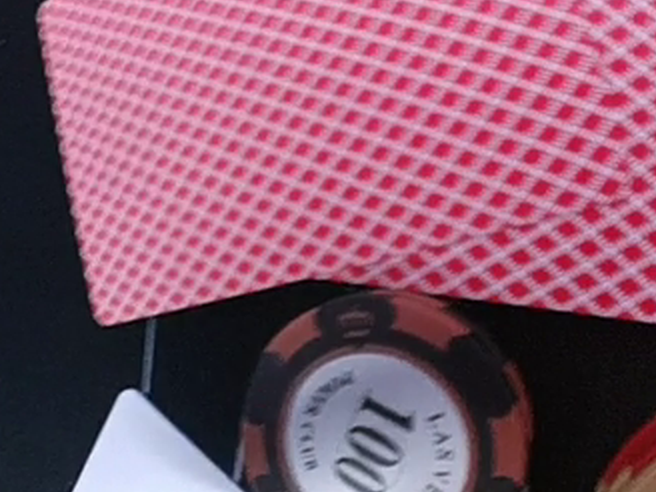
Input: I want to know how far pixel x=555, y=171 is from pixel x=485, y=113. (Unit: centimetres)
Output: 1.1
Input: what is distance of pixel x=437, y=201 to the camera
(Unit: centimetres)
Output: 8.7
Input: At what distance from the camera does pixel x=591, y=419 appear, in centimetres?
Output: 8.3
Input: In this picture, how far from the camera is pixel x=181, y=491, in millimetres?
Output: 113
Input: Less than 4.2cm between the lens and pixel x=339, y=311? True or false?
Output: false
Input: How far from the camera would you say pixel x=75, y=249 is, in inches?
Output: 4.8
